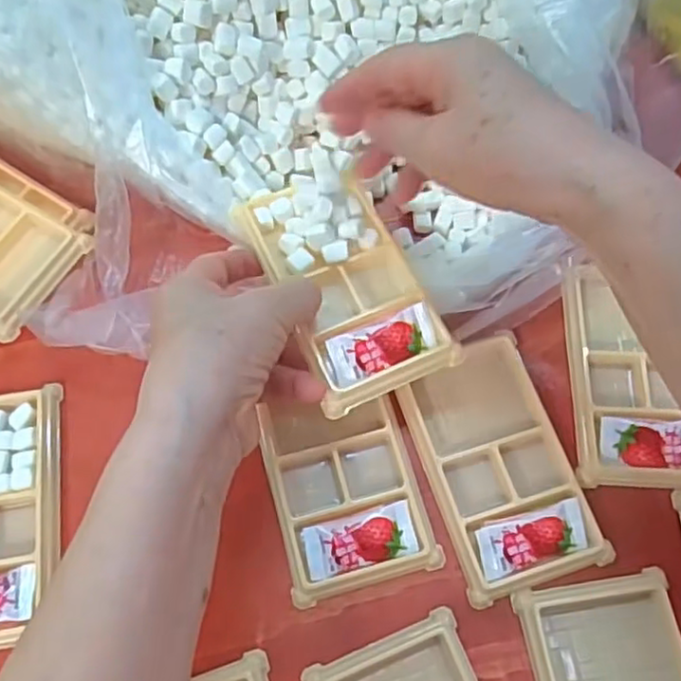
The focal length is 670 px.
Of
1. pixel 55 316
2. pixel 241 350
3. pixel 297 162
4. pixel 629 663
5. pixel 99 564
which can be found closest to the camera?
pixel 99 564

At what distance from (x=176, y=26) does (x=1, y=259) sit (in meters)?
0.174

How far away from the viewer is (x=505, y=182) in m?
0.278

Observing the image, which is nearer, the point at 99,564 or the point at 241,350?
the point at 99,564

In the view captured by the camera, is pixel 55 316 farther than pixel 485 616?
Yes

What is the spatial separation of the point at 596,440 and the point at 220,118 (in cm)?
28.6

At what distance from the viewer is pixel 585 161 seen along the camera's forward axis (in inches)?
10.27

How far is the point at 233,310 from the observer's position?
0.292m

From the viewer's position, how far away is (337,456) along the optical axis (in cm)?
36.8

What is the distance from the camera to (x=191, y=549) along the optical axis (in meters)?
0.261

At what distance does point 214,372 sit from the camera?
0.898 ft

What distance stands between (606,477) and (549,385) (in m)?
0.061

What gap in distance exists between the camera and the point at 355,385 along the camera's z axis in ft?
1.127

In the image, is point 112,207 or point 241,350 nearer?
point 241,350

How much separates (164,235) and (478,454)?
23.4 centimetres

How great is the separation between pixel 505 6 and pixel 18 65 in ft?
0.931

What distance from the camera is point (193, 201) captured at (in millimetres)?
396

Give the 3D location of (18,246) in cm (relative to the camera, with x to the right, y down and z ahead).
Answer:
(-19.7, -5.8, 41.1)

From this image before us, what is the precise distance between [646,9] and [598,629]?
41.3cm

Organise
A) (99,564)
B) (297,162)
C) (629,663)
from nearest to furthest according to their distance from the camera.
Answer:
(99,564) → (629,663) → (297,162)

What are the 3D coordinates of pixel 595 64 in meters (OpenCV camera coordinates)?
(0.147, -0.159, 0.387)

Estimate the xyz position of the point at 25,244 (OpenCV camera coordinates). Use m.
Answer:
(-0.194, -0.059, 0.413)

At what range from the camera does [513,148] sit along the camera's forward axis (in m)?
0.271
